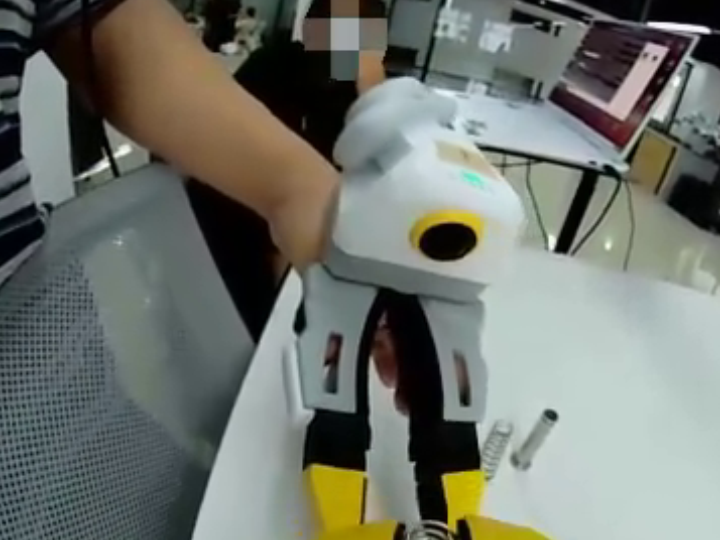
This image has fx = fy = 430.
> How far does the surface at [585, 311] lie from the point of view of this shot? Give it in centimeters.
About 47 cm.
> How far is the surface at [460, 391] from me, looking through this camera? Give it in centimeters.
Around 18 cm.
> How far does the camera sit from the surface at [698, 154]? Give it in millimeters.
It's 3415 mm away.
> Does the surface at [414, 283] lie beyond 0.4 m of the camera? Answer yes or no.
no
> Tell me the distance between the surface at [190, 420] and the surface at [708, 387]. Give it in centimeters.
That's roughly 54 cm.
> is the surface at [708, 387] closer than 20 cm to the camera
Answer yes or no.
no
